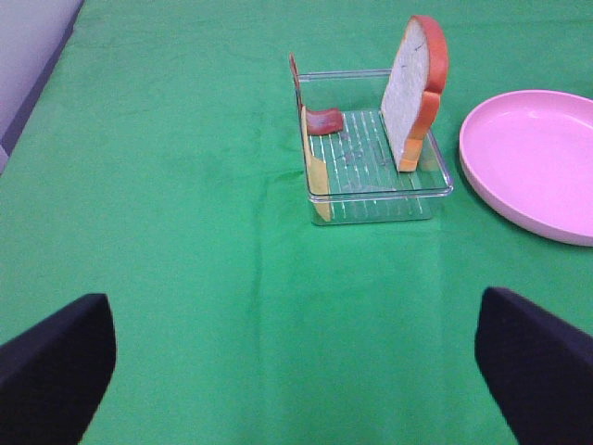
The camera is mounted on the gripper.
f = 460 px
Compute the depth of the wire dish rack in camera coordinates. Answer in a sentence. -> It's roughly 48.7 centimeters from the lens.
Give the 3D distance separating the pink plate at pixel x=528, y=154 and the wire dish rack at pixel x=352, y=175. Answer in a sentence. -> I get 19.3 centimeters.
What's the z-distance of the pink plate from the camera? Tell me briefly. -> Roughly 49.9 centimeters from the viewpoint.
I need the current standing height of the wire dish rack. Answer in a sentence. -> I'd say 5.0 centimeters.
